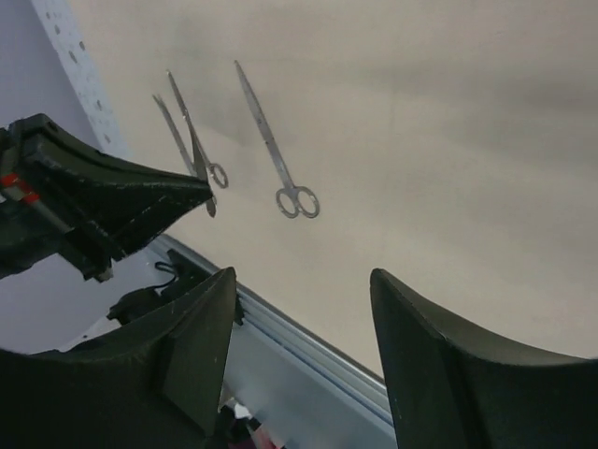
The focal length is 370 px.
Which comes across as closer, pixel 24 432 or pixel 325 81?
pixel 24 432

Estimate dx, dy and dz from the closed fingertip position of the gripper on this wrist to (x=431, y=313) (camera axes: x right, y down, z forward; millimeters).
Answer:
(33, 3, -56)

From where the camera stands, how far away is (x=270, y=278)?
0.43 meters

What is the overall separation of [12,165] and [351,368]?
1.144ft

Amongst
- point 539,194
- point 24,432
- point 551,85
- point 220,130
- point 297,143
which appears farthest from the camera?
point 220,130

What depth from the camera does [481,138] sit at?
17.9 cm

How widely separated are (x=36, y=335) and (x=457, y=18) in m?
0.89

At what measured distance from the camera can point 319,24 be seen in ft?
0.69

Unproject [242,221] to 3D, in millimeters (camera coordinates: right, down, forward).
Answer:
(-71, -10, 407)

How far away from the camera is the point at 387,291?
0.12 meters

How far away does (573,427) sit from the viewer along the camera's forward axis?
4.2cm

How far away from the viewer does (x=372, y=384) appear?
0.39m

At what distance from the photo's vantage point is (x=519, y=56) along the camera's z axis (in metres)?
0.15

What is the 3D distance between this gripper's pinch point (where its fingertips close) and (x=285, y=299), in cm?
29.2

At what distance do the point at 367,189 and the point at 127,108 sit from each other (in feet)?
1.23

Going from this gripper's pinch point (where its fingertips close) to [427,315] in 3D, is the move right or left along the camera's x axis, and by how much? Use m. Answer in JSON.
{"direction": "right", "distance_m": 0.032}

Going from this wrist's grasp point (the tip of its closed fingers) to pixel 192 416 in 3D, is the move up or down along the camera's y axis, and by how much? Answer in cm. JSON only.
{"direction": "down", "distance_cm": 2.9}

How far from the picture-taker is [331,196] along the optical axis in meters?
0.28

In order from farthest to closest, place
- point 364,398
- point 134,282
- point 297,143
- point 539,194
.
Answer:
point 134,282
point 364,398
point 297,143
point 539,194

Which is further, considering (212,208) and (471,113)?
(212,208)

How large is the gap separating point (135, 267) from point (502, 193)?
0.83 metres

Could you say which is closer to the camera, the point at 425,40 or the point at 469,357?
the point at 469,357

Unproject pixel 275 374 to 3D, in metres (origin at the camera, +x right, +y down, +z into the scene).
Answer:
(-0.052, 0.239, 0.608)

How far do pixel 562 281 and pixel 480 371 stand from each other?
0.17 meters

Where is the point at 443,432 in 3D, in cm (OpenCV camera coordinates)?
(2.8, 4.1, 7.3)

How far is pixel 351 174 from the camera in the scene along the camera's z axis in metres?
0.25
